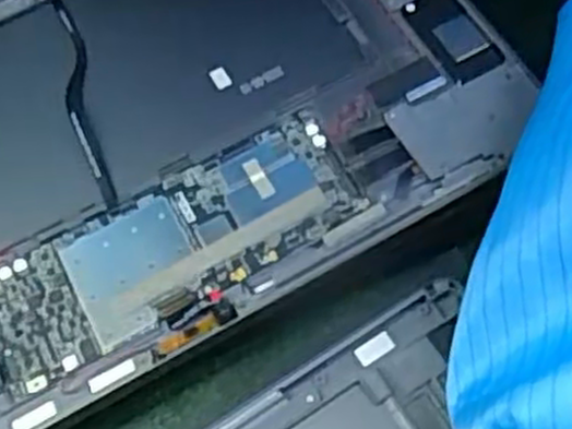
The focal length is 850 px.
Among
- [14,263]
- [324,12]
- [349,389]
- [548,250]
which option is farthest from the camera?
[324,12]

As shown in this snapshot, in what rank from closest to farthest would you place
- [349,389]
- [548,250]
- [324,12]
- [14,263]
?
1. [548,250]
2. [349,389]
3. [14,263]
4. [324,12]

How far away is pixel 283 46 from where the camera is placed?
30.5 cm

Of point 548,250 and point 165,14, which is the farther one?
point 165,14

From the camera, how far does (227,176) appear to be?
0.281 m

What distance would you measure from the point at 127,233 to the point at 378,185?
0.083 meters

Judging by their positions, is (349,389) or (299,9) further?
(299,9)

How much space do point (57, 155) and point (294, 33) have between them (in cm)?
9.4

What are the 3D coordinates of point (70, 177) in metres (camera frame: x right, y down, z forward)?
(-0.072, -0.013, 0.289)

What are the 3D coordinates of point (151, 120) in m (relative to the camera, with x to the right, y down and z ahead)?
(-0.047, -0.033, 0.298)

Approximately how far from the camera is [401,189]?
0.272 metres

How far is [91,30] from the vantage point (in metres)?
0.320

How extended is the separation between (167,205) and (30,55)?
3.41 inches

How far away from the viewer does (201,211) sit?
277 mm

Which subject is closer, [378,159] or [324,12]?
[378,159]

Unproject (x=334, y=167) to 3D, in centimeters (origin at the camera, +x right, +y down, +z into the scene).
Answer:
(1.6, -1.6, 27.8)

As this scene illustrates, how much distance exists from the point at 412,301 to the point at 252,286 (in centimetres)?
4.9

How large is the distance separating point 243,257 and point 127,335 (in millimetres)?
43

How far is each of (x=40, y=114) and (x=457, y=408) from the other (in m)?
0.177

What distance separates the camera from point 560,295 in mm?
203

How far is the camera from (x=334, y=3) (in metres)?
0.309

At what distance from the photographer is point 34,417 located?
0.257m

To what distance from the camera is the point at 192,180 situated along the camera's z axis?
28.3 centimetres
